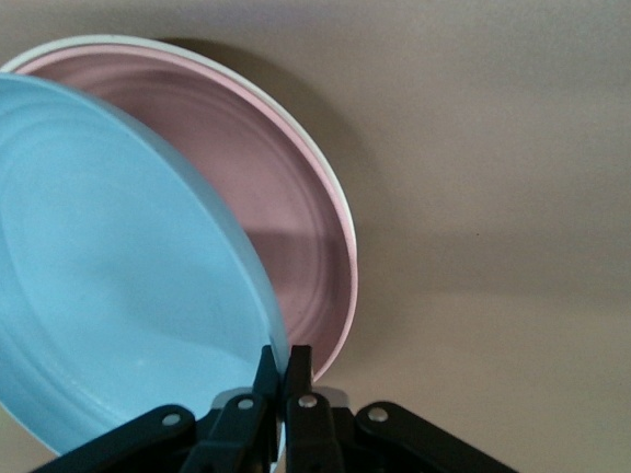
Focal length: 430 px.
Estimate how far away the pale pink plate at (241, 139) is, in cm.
17.5
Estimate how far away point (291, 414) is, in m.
0.11
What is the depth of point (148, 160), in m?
0.15
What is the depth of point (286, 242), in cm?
21.2
